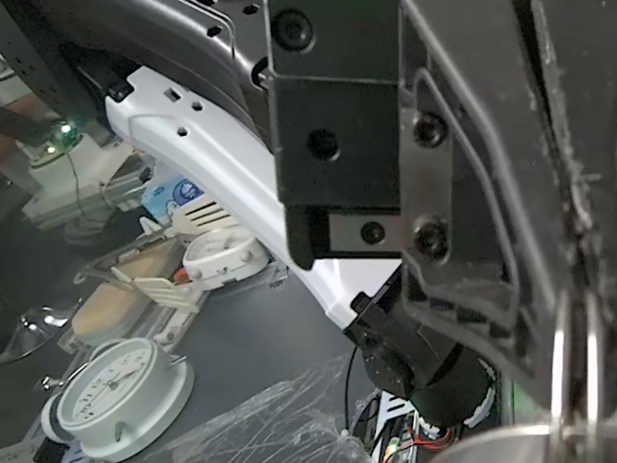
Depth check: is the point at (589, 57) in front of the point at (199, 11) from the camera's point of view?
Yes.
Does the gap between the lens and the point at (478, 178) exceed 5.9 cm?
Yes.
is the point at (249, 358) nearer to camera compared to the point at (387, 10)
No.
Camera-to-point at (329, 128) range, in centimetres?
Approximately 14.5 cm.
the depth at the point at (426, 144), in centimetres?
Approximately 12.3 cm.
